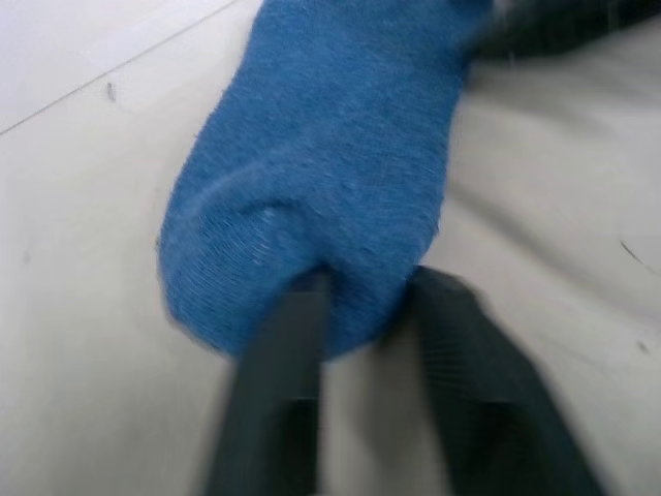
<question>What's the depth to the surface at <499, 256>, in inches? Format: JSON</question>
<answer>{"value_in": 4.1}</answer>
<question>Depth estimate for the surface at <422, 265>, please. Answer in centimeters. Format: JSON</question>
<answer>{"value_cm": 10.1}</answer>
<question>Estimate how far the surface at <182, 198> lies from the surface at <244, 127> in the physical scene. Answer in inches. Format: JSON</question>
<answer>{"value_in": 1.2}</answer>
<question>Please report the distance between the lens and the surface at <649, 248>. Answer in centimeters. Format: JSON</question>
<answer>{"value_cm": 10.2}</answer>
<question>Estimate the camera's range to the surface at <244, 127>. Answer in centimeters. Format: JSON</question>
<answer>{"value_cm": 12.7}</answer>
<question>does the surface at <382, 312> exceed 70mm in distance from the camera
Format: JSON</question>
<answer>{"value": true}</answer>
